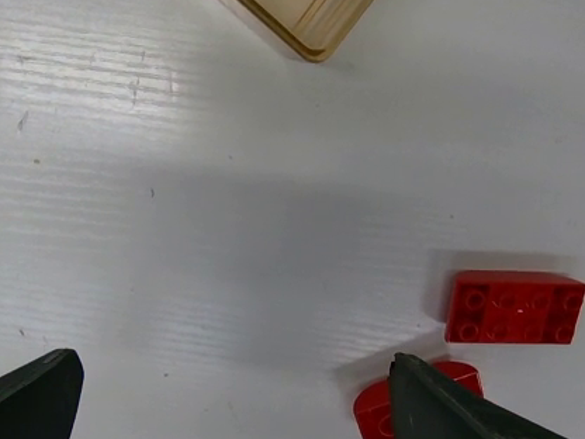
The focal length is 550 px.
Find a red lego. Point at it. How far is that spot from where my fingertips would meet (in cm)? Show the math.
Where the fingertips would meet: pixel (225, 366), depth ≈ 14.9 cm
Red lego: pixel (498, 307), depth ≈ 25.8 cm
Ahead = object depth − fingertip depth = 25.8 − 14.9 = 10.9 cm
Right of the fingertips ≈ 12.4 cm
Down from the fingertips ≈ -1.5 cm
Distance = √(ahead² + right² + down²) = √(10.9² + 12.4² + (-1.5)²) = 16.6 cm
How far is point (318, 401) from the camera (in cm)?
29.3
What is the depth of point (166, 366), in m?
0.281
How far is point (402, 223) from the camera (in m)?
0.260
